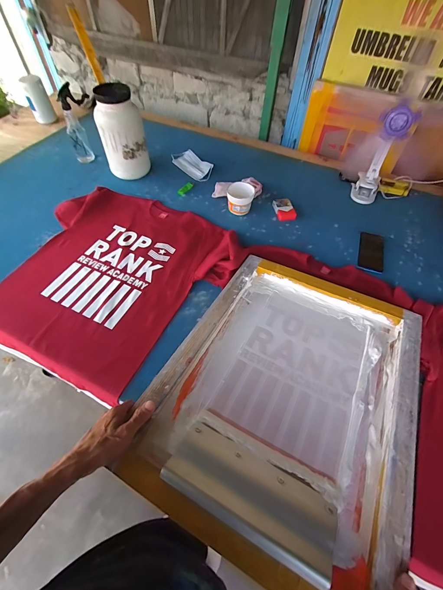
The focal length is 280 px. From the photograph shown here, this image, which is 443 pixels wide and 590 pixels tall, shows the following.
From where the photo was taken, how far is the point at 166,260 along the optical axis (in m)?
0.83

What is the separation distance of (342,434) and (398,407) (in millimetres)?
119

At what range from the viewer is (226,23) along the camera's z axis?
1.21 m

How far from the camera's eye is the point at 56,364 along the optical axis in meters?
0.64

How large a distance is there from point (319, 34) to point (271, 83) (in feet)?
0.74

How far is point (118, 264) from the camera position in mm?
809

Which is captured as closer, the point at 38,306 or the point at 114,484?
the point at 38,306

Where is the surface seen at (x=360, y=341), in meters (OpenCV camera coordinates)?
(0.328, 0.109, 0.648)

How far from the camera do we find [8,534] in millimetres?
336

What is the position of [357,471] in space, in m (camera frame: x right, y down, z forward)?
(0.230, 0.299, 0.467)

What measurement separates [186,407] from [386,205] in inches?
39.27

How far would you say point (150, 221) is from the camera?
0.92m

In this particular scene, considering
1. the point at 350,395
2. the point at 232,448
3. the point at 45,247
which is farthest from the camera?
the point at 45,247

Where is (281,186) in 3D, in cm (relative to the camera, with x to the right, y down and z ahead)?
(23.9, -43.1, 108.9)

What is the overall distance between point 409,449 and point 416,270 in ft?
1.88

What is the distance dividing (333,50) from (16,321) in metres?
1.42

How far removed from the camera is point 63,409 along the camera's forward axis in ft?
4.62

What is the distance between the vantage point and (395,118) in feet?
2.56

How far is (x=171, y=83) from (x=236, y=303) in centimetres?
136.7

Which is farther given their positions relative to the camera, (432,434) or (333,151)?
(333,151)

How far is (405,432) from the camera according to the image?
482 millimetres

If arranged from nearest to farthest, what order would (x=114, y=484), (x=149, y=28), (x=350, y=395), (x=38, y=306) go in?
(x=350, y=395), (x=38, y=306), (x=114, y=484), (x=149, y=28)

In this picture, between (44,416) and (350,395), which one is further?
(44,416)
